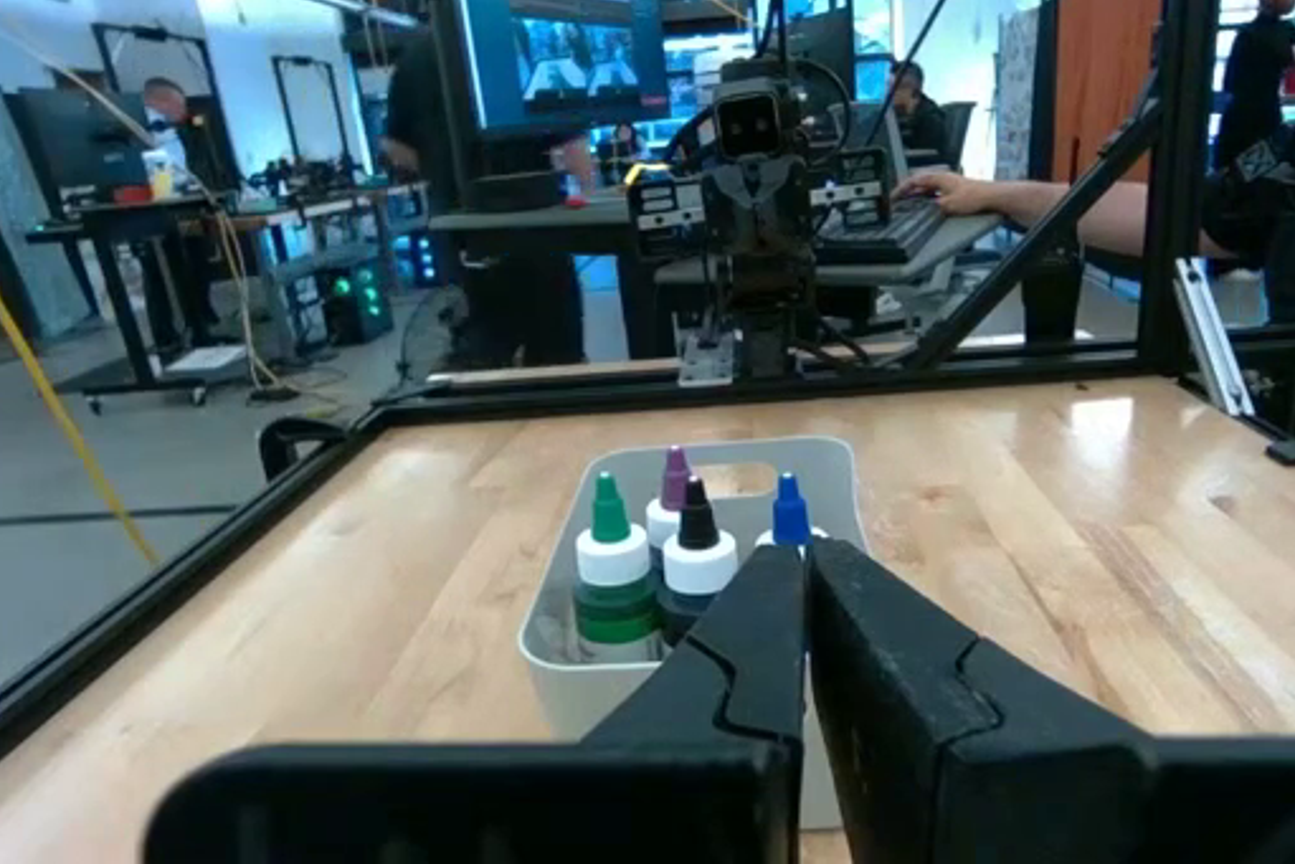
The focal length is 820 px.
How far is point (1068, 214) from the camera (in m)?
0.747
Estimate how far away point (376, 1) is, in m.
5.171
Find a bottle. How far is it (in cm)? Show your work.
Location: (619, 624)
Edges: (578, 573), (651, 565)
Span in pixels = sqrt((651 - 578)^2 + (573 - 565)^2) = 73 px
True span ≈ 2.8 cm
Distance = focal length * true span / span in pixels = 820 * 2.8 / 73 = 31.5 cm
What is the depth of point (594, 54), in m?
1.514
